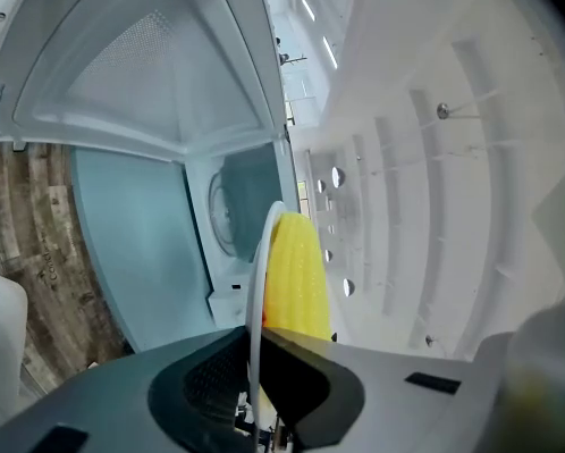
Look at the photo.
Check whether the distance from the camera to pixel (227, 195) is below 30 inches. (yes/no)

yes

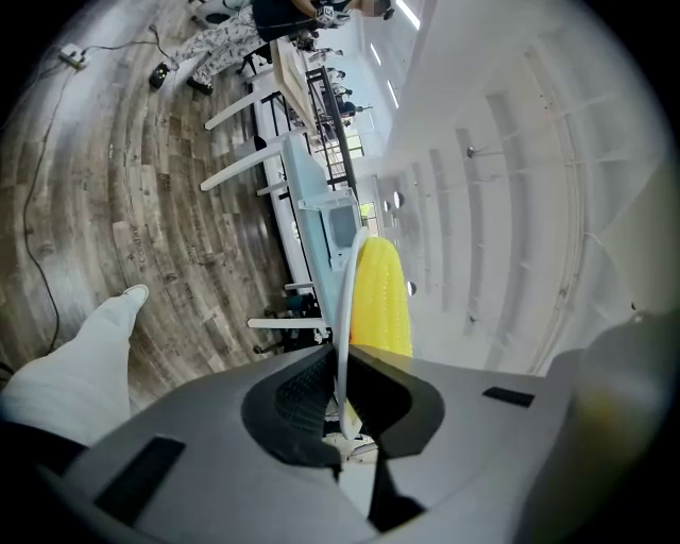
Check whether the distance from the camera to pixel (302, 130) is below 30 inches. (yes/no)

no

